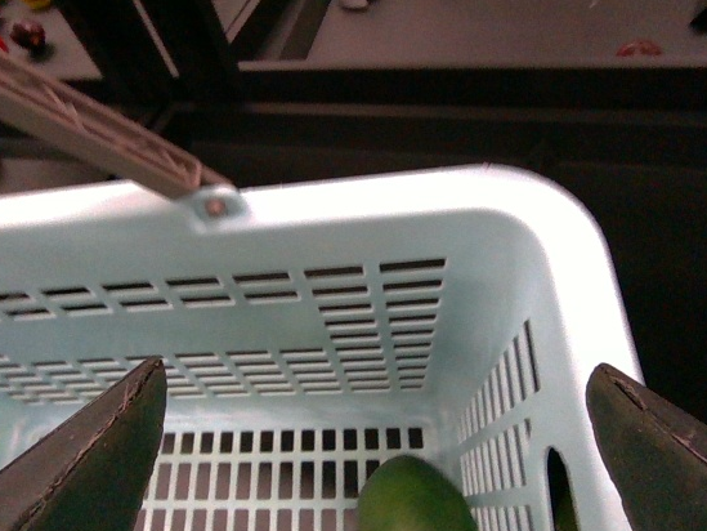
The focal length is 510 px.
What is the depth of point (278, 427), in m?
0.34
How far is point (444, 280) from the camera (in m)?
0.20
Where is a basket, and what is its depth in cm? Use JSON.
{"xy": [309, 224], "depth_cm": 17.9}
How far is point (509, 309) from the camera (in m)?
0.20
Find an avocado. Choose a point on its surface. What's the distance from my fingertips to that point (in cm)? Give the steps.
Where the fingertips would meet: pixel (374, 379), depth ≈ 10.0 cm
Avocado: pixel (417, 516), depth ≈ 26.6 cm
Ahead = object depth - fingertip depth = 26.6 - 10.0 = 16.6 cm
Right of the fingertips ≈ 3.6 cm
Down from the fingertips ≈ 10.9 cm
Straight-line distance = sqrt(ahead^2 + right^2 + down^2) = sqrt(16.6^2 + 3.6^2 + 10.9^2) = 20.2 cm
